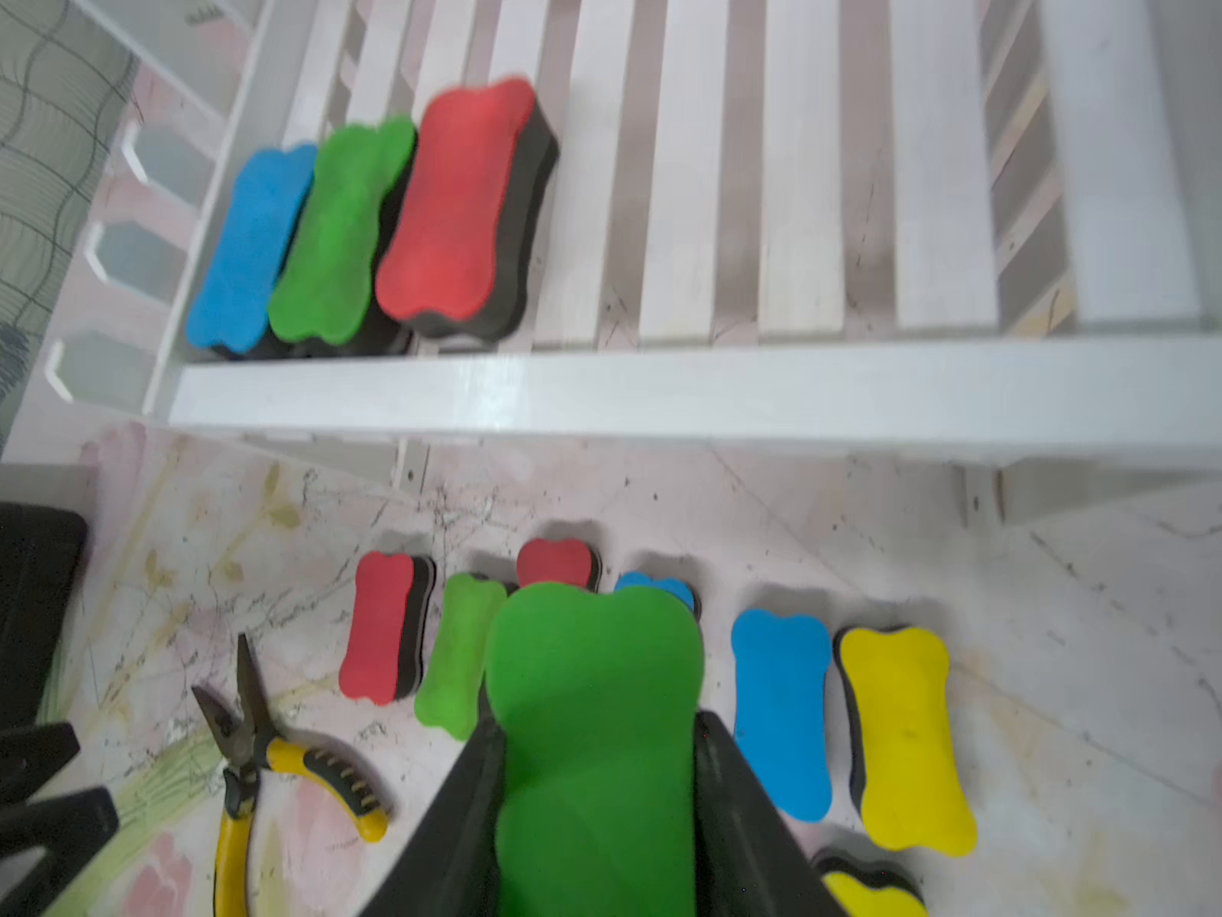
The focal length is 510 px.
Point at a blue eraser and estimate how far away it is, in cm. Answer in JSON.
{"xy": [230, 310], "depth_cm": 16.4}
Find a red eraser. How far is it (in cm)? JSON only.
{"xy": [551, 562], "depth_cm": 25.2}
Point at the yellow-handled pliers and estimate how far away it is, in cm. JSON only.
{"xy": [256, 750], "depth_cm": 28.7}
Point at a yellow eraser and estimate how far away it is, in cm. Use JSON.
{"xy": [907, 794], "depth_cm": 18.6}
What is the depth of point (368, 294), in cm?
14.4
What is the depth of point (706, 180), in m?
0.140
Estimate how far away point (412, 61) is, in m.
0.200
